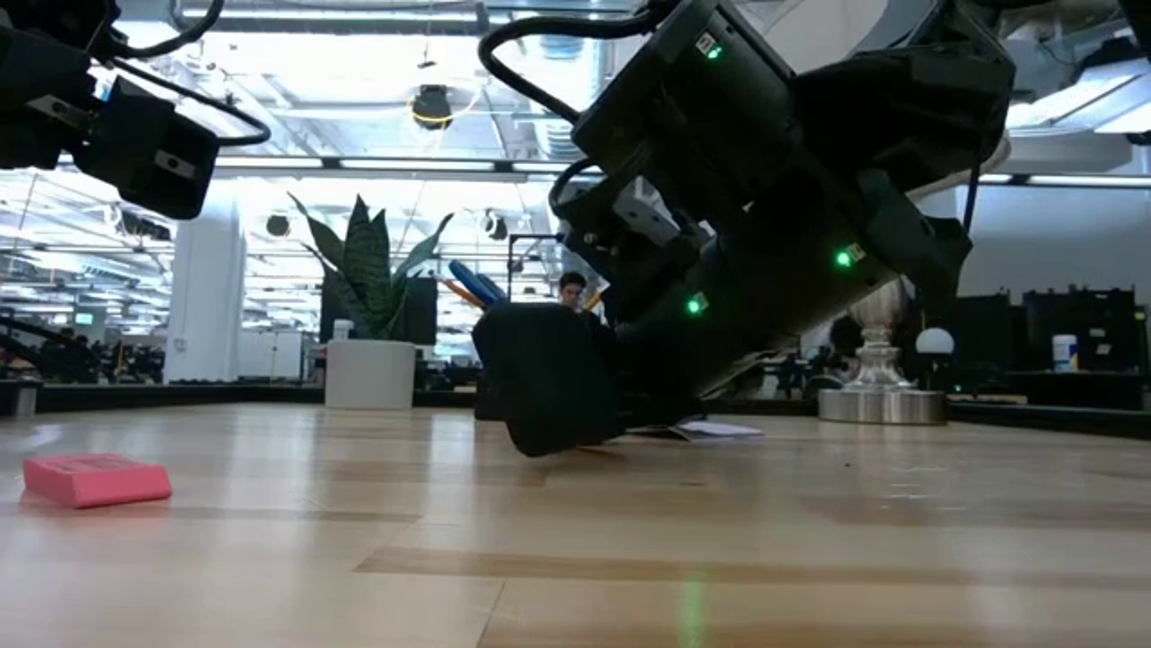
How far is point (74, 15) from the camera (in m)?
0.33
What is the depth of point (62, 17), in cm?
32.1
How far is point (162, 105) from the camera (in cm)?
28.7
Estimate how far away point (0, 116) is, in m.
0.29
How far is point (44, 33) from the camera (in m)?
0.32
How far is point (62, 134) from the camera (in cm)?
31.9
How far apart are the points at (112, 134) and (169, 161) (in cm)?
6.1
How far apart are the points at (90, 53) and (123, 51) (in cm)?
1.7
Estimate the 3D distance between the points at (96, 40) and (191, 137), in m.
0.07
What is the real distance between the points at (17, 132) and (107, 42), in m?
0.08
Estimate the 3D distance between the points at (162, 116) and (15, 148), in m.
0.10
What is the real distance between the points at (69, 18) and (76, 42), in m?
0.01
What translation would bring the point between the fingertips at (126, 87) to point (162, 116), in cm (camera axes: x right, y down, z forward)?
0.6, 0.8, 1.5
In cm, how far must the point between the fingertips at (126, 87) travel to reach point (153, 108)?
1.8
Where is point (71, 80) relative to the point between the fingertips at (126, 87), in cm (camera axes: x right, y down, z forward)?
-1.3, 0.3, -1.5
